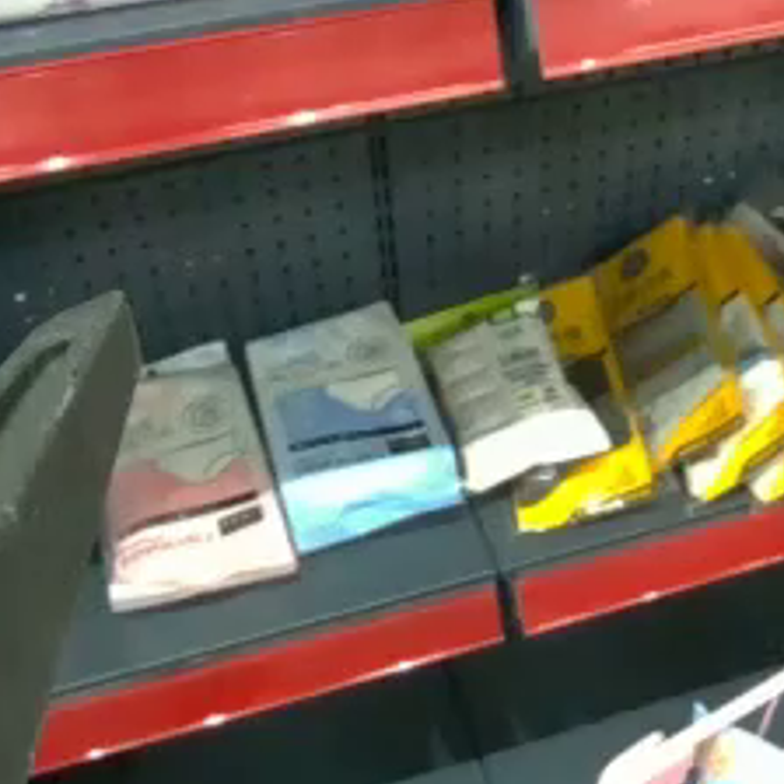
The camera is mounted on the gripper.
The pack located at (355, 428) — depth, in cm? 78.3 centimetres
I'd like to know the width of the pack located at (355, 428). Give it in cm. 11.7 centimetres
